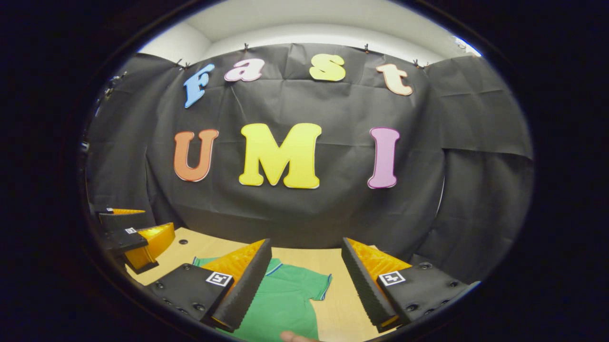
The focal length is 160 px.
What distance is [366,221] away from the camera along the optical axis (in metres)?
0.666

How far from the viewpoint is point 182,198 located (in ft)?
2.045

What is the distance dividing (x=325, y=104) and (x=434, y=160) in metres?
0.685

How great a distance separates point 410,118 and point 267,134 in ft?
2.423

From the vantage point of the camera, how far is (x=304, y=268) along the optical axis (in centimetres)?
52.3

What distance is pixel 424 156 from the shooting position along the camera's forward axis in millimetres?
624

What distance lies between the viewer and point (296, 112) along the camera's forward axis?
63.8 centimetres

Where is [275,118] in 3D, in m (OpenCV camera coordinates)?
(-0.139, -0.291, 0.637)

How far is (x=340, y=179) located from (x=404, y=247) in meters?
0.647

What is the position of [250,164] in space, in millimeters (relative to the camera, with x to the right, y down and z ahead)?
(-247, -56, 641)

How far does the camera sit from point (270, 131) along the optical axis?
2.097ft

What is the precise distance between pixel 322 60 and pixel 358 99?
37.1 cm

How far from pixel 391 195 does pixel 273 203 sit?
55.4 centimetres

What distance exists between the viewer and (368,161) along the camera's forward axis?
63.2 centimetres

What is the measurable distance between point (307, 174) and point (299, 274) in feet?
1.565

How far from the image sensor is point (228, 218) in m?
0.646

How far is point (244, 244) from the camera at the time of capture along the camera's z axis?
0.667 meters

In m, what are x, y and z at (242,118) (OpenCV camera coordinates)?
(-0.299, -0.303, 0.636)
